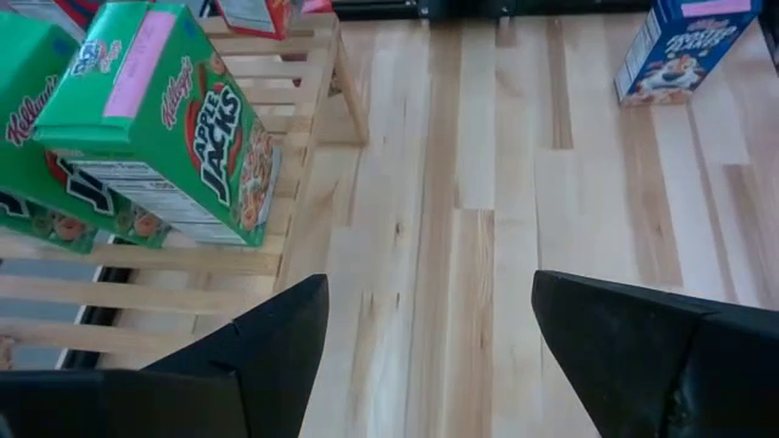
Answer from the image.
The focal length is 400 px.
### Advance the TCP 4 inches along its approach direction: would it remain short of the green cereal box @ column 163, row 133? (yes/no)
No.

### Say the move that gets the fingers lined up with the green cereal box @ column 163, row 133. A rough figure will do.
Left: 4 inches / up: 1 inch.

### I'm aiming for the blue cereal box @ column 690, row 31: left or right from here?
Right.

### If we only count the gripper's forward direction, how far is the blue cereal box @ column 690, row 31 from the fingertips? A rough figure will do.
12 inches.

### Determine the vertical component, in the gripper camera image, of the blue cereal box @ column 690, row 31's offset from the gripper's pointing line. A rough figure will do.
Up: 4 inches.

